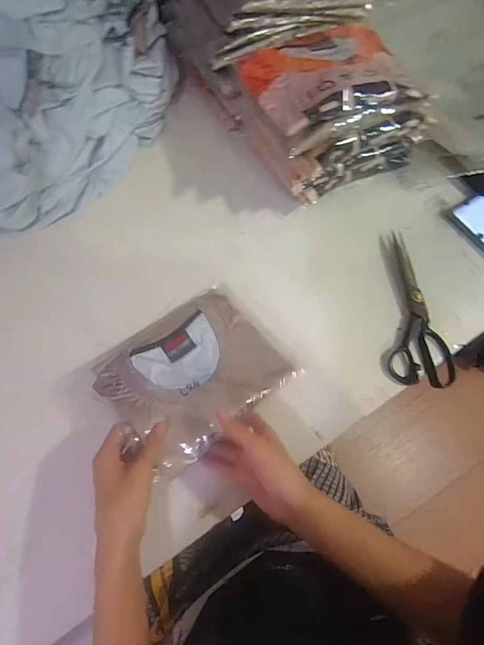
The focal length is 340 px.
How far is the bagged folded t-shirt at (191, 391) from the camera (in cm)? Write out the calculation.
Endpoints: (119, 422), (245, 313)
Real span ≈ 22.2 cm
Span in the image = √((245 - 119)² + (422 - 313)²) = 167 px
Depth = focal length × real span / span in the image = 340 × 22.2 / 167 = 45.2 cm
